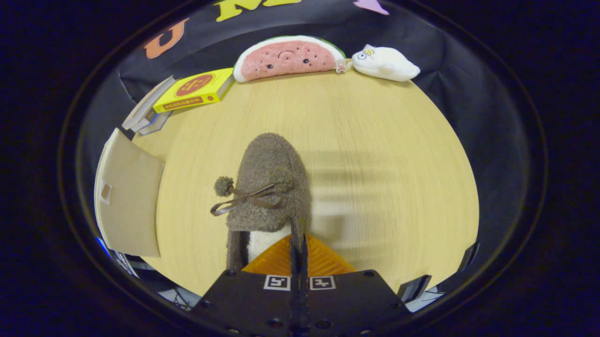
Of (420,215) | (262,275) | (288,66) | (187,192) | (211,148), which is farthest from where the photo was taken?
(288,66)

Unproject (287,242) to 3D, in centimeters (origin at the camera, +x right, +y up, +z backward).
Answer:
(-1.6, -7.5, -12.5)

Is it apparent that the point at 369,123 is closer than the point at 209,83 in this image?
Yes

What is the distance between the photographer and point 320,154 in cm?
22.2

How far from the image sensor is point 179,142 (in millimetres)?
249

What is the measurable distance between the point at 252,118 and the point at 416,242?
37.5 cm

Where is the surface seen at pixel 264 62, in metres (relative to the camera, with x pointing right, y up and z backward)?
(-0.100, 0.312, -0.268)

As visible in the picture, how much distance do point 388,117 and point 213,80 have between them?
479 mm

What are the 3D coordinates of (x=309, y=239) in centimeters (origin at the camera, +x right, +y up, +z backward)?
(0.5, -7.5, -13.1)

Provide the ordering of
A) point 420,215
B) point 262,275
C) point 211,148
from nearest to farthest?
1. point 262,275
2. point 420,215
3. point 211,148

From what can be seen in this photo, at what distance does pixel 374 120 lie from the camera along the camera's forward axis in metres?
0.26

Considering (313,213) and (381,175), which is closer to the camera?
(313,213)

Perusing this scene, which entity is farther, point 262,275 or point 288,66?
point 288,66

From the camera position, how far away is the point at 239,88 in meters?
0.34

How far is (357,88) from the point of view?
1.019ft

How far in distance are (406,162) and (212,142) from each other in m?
0.35

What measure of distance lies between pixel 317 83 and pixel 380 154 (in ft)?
0.86

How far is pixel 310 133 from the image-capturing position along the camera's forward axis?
0.24 m

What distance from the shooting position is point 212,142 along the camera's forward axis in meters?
0.24

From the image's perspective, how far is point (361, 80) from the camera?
12.92 inches

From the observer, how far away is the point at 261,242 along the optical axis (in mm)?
155

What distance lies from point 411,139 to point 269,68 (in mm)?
382

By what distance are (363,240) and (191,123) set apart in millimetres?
444
